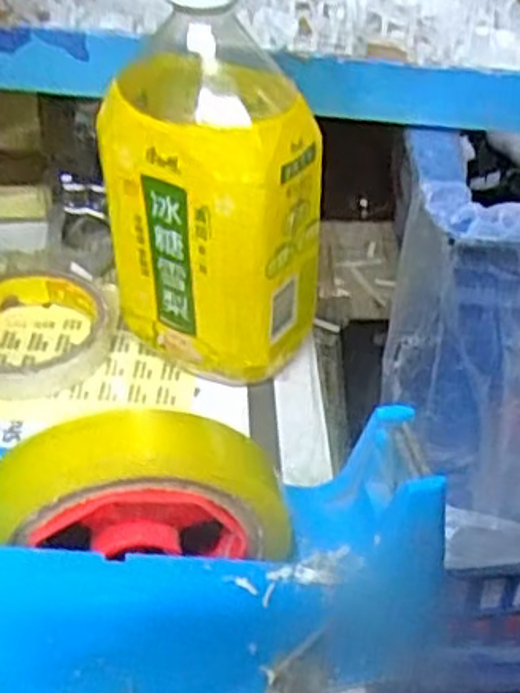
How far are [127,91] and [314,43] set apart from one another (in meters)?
0.153

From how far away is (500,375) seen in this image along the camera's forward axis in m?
0.467

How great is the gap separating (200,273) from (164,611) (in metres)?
0.188

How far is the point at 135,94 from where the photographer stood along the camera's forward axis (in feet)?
1.544

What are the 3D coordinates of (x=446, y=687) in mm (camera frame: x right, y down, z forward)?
(152, 279, 689)

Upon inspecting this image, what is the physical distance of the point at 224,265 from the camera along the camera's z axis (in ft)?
1.419

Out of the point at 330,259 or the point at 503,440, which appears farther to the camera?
the point at 330,259

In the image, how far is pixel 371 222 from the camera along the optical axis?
0.628 m

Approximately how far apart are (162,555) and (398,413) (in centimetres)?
9.7

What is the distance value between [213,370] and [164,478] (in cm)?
20.9

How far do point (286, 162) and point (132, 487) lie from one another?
0.643 ft

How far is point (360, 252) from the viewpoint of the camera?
60.1 cm

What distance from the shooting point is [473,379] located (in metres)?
0.479

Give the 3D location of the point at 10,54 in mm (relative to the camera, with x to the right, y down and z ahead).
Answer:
(-123, -143, 485)

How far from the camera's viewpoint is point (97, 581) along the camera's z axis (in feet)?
0.945

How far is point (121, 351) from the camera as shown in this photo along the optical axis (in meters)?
0.511

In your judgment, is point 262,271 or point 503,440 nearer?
point 262,271

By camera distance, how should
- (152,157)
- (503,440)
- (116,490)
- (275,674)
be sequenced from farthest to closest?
(503,440) → (152,157) → (275,674) → (116,490)

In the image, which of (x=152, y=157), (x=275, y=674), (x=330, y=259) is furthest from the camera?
(x=330, y=259)

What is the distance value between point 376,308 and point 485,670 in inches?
13.04

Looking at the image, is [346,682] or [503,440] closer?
[346,682]

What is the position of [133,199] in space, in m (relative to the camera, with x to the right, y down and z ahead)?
(-0.058, -0.067, 0.439)

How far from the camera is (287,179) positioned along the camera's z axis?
16.64 inches
